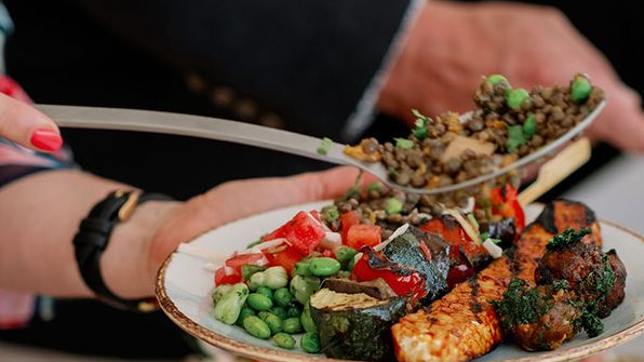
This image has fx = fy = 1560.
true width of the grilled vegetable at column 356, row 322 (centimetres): 3.5
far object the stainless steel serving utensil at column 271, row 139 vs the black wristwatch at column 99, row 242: black wristwatch
